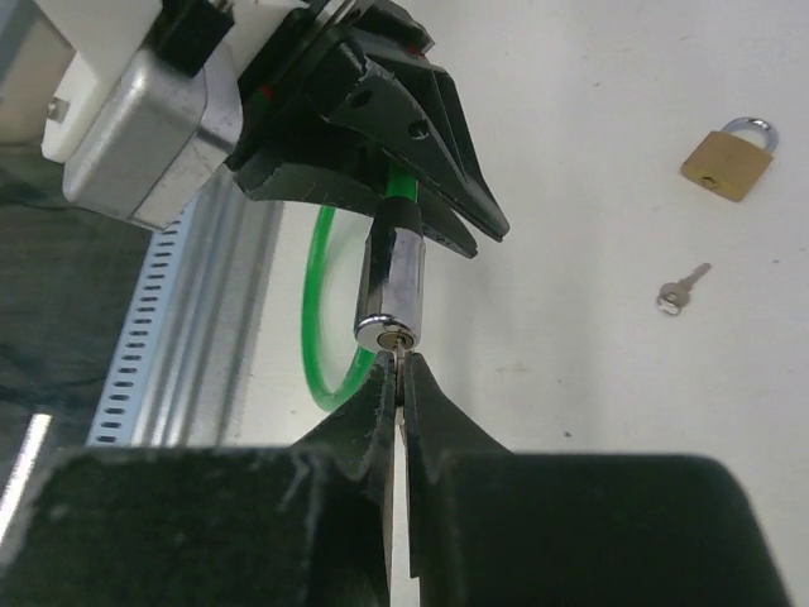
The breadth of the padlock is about 5 cm.
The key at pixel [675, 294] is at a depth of 34 cm.
